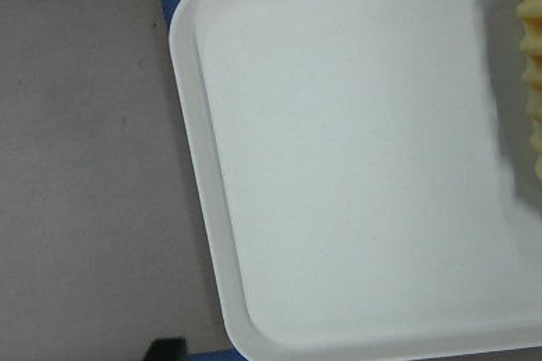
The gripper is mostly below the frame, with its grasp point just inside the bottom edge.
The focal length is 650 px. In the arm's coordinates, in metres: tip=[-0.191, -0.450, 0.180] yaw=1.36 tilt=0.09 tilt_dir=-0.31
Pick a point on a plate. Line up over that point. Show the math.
Plate: pixel (353, 91)
Going straight down, the gripper lands at: (359, 154)
Offset right in the picture ≈ -0.003 m
Offset up in the picture ≈ 0.034 m
Picture right, in the arm's axes = (cos(yaw), sin(yaw)) = (cos(1.36), sin(1.36)) = (0.209, 0.978)
Picture up, in the arm's axes = (-sin(yaw), cos(yaw)) = (-0.978, 0.209)
Move = offset right · picture right + offset up · picture up = -0.003 · (0.209, 0.978) + 0.034 · (-0.978, 0.209) = (-0.034, 0.004) m
Target = tip + move = (-0.191, -0.450) + (-0.034, 0.004) = (-0.225, -0.446) m
Length of the move = √((-0.034)² + 0.004²) = 0.034 m
Lined up to begin with (within 0.02 m)? 0.034 ≥ 0.02, so no
